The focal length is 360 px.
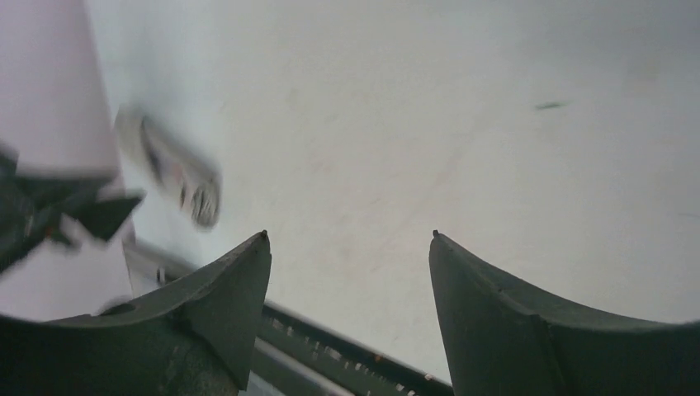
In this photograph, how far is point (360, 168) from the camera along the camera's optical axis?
0.335 meters

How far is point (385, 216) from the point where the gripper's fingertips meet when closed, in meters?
0.183

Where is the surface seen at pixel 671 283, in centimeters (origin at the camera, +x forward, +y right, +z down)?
(21.2, 19.2, 5.1)

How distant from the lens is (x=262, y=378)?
53.4cm

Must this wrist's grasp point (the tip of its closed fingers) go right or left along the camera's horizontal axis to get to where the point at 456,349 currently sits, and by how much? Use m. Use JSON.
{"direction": "right", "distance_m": 0.034}

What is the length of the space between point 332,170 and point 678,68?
26.1cm

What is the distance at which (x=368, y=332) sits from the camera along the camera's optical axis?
0.379 m

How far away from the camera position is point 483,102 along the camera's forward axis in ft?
0.834

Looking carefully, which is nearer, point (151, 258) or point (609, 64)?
point (609, 64)

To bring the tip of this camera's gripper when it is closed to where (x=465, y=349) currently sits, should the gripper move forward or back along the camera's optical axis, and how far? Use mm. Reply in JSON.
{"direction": "back", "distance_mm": 46}

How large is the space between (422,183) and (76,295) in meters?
0.806

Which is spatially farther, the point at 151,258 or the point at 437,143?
the point at 151,258

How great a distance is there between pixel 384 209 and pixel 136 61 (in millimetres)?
484

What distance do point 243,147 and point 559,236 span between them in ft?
1.143

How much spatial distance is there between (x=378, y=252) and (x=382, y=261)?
1.0 centimetres

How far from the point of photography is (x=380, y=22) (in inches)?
11.33

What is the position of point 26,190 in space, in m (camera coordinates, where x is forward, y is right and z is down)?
(0.367, -0.341, -0.008)

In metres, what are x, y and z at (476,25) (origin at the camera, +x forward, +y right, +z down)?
(0.245, 0.086, -0.120)

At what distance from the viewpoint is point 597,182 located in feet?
0.733

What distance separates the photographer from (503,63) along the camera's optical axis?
0.240 metres

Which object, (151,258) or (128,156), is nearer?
(128,156)

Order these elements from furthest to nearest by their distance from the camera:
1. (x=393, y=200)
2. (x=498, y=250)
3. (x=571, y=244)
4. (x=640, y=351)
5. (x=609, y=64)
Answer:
(x=393, y=200)
(x=498, y=250)
(x=571, y=244)
(x=609, y=64)
(x=640, y=351)

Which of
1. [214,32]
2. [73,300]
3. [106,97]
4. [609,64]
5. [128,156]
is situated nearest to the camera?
[609,64]

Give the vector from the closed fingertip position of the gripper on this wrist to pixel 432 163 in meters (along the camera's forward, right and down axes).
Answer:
(0.140, 0.066, -0.045)

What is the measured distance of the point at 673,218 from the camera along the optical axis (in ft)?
0.670

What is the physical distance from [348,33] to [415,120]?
9.9 cm

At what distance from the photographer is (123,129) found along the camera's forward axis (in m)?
0.572
